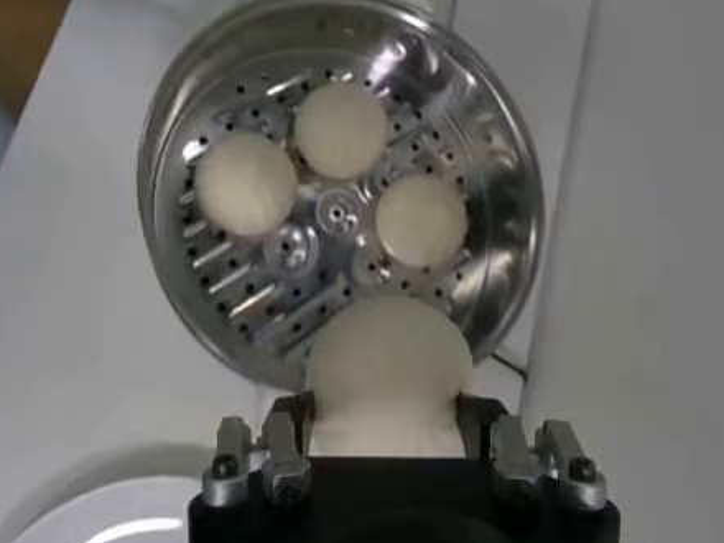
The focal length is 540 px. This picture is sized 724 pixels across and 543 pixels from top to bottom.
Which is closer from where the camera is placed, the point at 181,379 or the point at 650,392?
the point at 650,392

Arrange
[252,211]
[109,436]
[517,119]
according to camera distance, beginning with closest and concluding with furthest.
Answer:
[252,211], [517,119], [109,436]

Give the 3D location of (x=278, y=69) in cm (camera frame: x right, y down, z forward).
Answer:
(-6.8, -16.6, 44.5)

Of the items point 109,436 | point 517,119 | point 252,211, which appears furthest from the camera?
point 109,436

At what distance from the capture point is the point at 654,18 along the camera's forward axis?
650 mm

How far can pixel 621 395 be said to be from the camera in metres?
0.491

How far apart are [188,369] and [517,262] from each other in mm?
327

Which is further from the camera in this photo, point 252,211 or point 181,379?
point 181,379

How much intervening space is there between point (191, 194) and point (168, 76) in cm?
9.4

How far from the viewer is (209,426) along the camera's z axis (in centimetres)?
52.4

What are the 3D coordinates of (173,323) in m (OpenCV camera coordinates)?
(-0.185, 0.051, 0.528)

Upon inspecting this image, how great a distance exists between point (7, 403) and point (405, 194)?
0.398 meters

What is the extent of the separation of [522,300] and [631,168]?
30.1 centimetres

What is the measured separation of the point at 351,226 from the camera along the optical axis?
0.441m

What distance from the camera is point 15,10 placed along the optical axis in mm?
1256

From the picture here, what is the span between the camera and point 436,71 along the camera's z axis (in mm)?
451

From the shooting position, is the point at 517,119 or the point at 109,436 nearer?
the point at 517,119

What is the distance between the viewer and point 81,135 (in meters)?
0.529

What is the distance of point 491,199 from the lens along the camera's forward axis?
0.466 metres

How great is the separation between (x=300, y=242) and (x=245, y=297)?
60mm

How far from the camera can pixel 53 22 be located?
1276 mm

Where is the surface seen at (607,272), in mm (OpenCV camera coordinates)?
(263, 1, 574)

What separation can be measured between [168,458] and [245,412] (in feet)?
0.270
